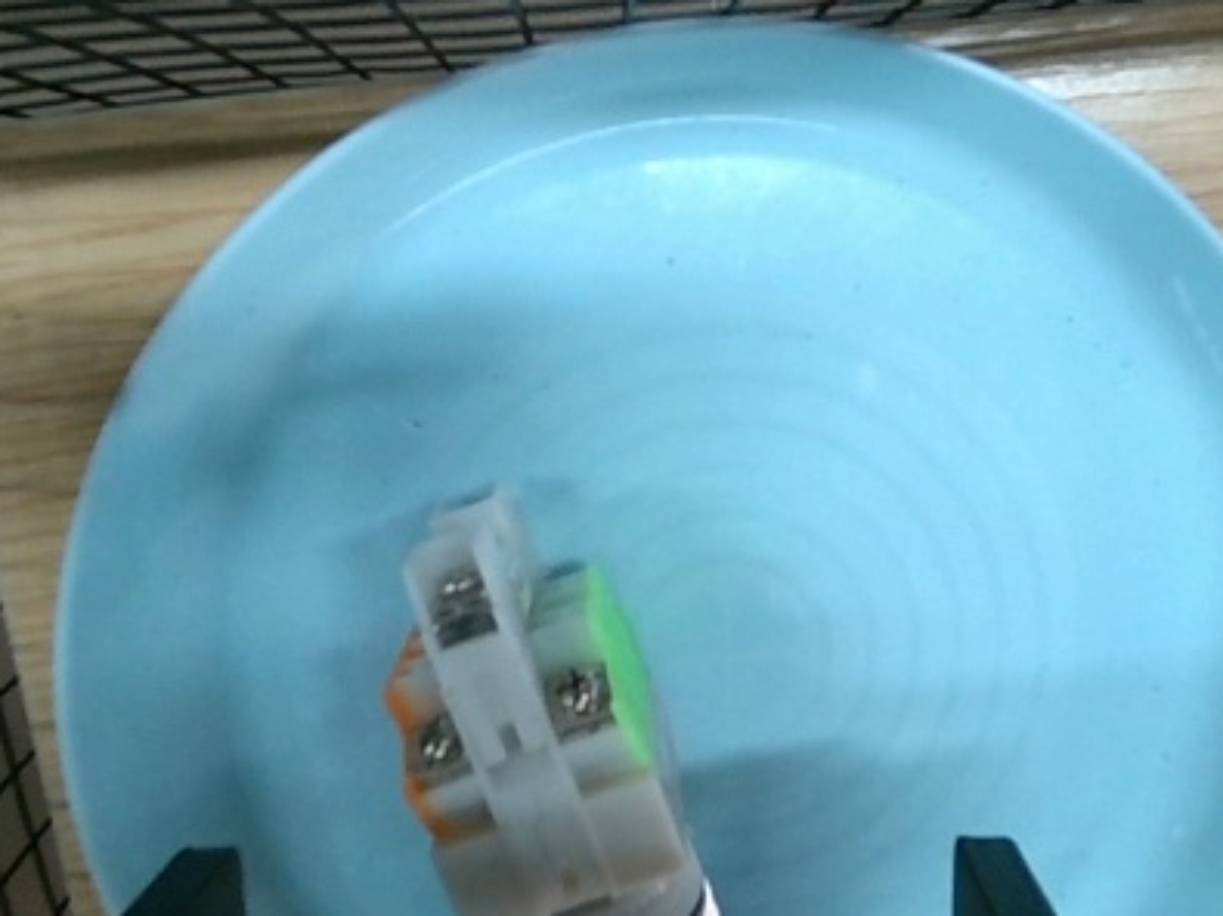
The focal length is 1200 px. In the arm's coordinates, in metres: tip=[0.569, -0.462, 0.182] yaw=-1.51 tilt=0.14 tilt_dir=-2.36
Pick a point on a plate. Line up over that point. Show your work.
Plate: pixel (983, 434)
Spot straight below the gripper: (606, 869)
Error right in the image ≈ 0.060 m
Error up in the image ≈ 0.053 m
Image right, in the arm's axes = (cos(yaw), sin(yaw)) = (cos(-1.51), sin(-1.51)) = (0.061, -0.998)
Image up, in the arm's axes = (-sin(yaw), cos(yaw)) = (0.998, 0.061)
Move = error right × image right + error up × image up = 0.060 × (0.061, -0.998) + 0.053 × (0.998, 0.061) = (0.057, -0.057) m
New position = tip + move = (0.569, -0.462) + (0.057, -0.057) = (0.626, -0.519) m
Length of the move = √(0.057² + (-0.057)²) = 0.081 m
Lined up before moving (within 0.02 m)? 0.081 ≥ 0.02, so no
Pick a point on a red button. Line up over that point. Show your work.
Red button: pixel (561, 790)
Spot straight below the gripper: (606, 869)
Error right in the image ≈ -0.005 m
Error up in the image ≈ 0.016 m
Image right, in the arm's axes = (cos(yaw), sin(yaw)) = (cos(-1.51), sin(-1.51)) = (0.061, -0.998)
Image up, in the arm's axes = (-sin(yaw), cos(yaw)) = (0.998, 0.061)
Move = error right × image right + error up × image up = -0.005 × (0.061, -0.998) + 0.016 × (0.998, 0.061) = (0.016, 0.006) m
New position = tip + move = (0.569, -0.462) + (0.016, 0.006) = (0.585, -0.456) m
Length of the move = √(0.016² + 0.006²) = 0.017 m
Lined up before moving (within 0.02 m)? 0.017 < 0.02, so yes
